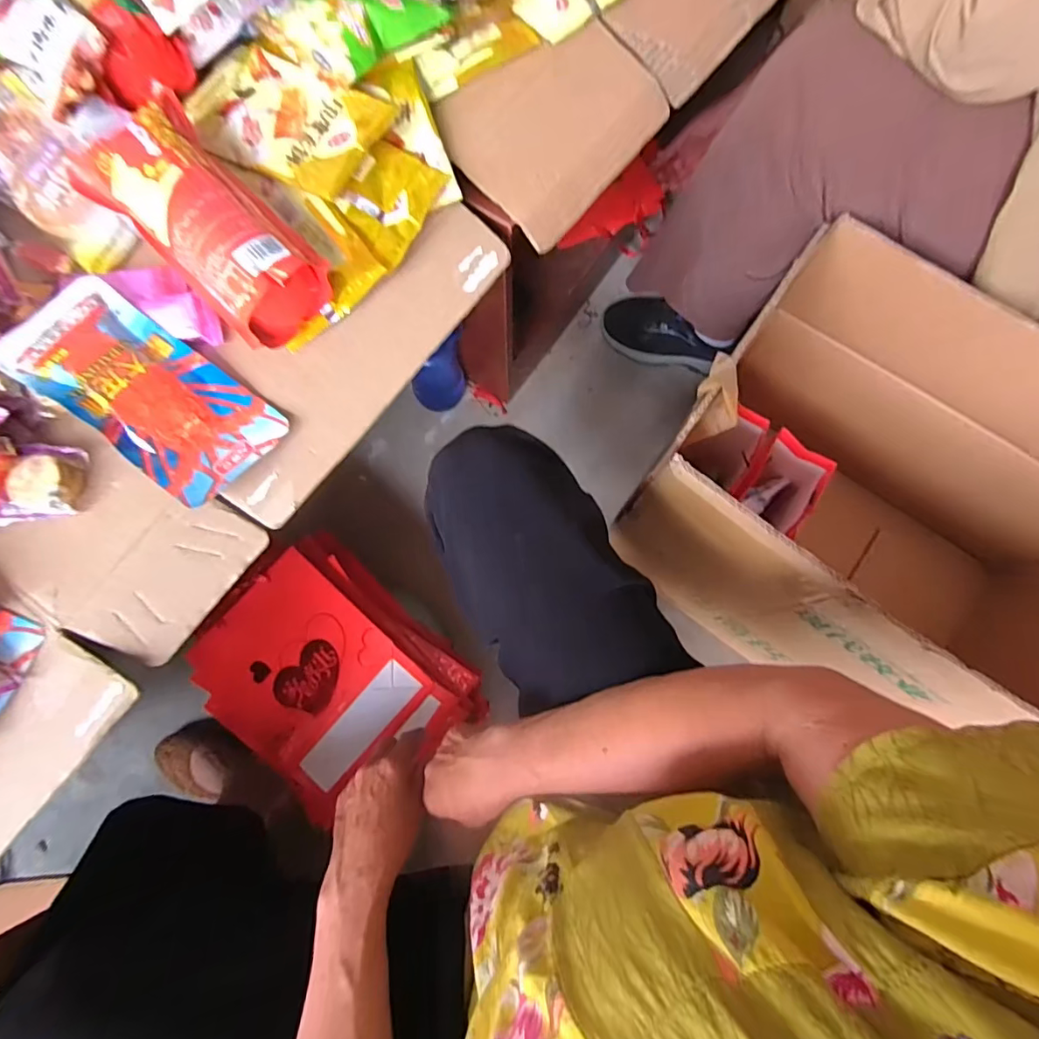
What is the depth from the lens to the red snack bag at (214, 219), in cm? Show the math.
Edge pixels: (86, 102), (307, 324)
True span across the view ~ 24.6 cm
Span in pixels = sqrt((307 - 86)**2 + (324 - 102)**2) = 313 px
Focal length ~ 510 px
Distance from the camera = focal length * true span / span in pixels = 510 * 24.6 / 313 = 40.1 cm
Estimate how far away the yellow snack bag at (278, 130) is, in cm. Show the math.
Edge pixels: (200, 82), (366, 155)
True span across the view ~ 15.6 cm
Span in pixels = sqrt((366 - 200)**2 + (155 - 82)**2) = 181 px
Distance from the camera = focal length * true span / span in pixels = 510 * 15.6 / 181 = 44.0 cm
